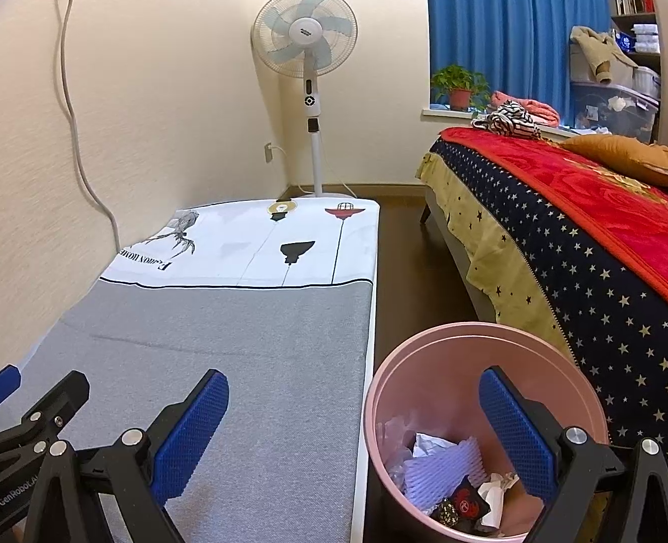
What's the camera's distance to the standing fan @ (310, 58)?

About 1113 mm.

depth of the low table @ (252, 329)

About 337 mm.

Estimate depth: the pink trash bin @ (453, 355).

About 333 mm.

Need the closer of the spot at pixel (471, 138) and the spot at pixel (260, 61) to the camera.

The spot at pixel (471, 138).

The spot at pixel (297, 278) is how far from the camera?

About 419 mm.

